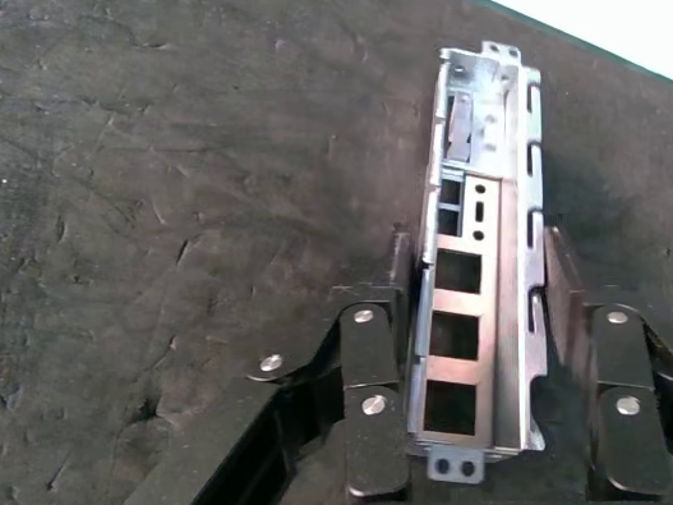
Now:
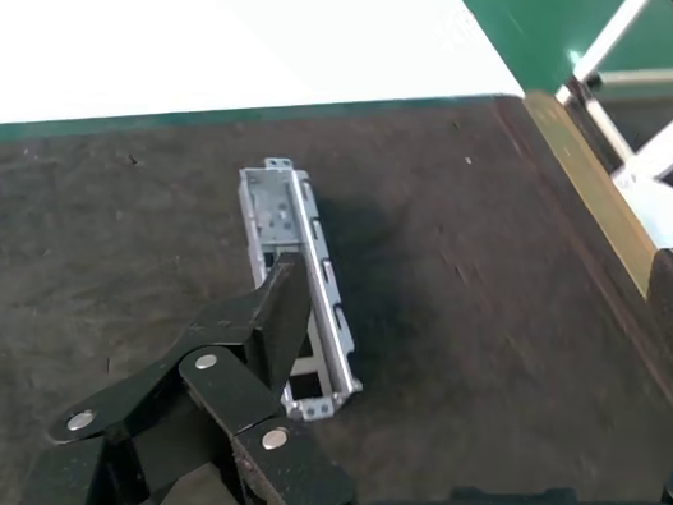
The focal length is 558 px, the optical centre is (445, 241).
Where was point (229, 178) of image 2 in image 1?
[431, 60]
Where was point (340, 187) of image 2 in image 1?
[564, 136]
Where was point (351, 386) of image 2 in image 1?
[525, 440]
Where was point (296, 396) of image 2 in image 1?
[430, 421]
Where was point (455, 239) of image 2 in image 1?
out of view
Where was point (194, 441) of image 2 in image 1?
on the gripper
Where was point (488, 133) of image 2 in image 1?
out of view
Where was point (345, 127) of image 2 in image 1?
[586, 66]
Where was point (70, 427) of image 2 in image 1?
on the gripper
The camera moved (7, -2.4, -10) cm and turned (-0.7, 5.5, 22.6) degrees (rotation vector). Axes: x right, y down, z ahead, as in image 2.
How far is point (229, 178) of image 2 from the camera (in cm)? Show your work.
Same point in image 1: (431, 60)
Lens distortion: small
With the camera's turn undone = (431, 60) rotated by (0.7, -5.5, -22.6) degrees = (307, 80)
Disparity in y = 80 - 178 = -98 px
Pixels from centre = 80 - 241 = -161 px
Depth = (focal length * move down - pixels from centre * move ahead) / disparity = (558 * (-2.4) - (-161) * (-10)) / (-98) = (-1339.2 - 1610) / (-98) = -2949.2 / (-98) = 30.1 cm
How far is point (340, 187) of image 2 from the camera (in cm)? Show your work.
Same point in image 1: (564, 136)
Lens distortion: small
With the camera's turn undone = (564, 136) rotated by (0.7, -5.5, -22.6) degrees = (461, 103)
Disparity in x = 461 - 340 = 121 px
Pixels from centre = 461 - 445 = 16 px
Depth = (focal length * move right - pixels from centre * move ahead) / disparity = (558 * 7 - 16 * (-10)) / 121 = (3906 - (-160)) / 121 = 4066 / 121 = 33.6 cm
